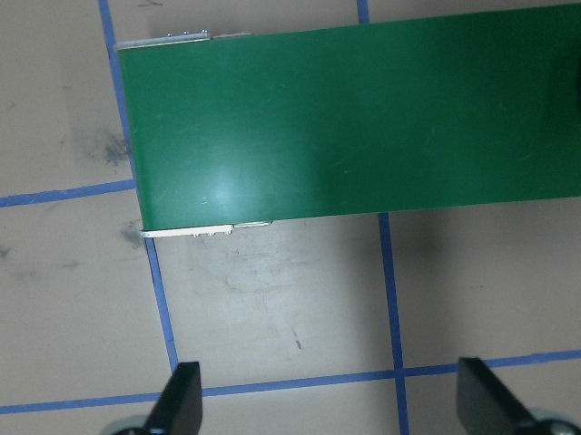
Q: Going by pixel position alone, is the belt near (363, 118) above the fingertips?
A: Yes.
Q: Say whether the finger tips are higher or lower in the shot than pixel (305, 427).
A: In the shot, the finger tips appear higher than pixel (305, 427).
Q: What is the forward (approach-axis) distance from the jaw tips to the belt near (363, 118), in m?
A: Something like 0.196 m.
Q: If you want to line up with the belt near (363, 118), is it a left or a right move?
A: Easy: right.
